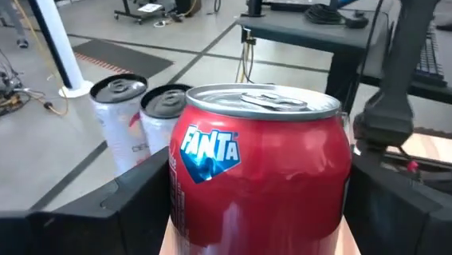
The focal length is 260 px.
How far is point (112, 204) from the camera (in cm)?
6.1
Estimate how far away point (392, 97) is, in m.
0.433
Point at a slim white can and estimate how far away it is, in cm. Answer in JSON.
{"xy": [118, 92], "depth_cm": 23.9}
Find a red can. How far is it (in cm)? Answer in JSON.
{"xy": [259, 160], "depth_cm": 6.8}
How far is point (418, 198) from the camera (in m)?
0.064
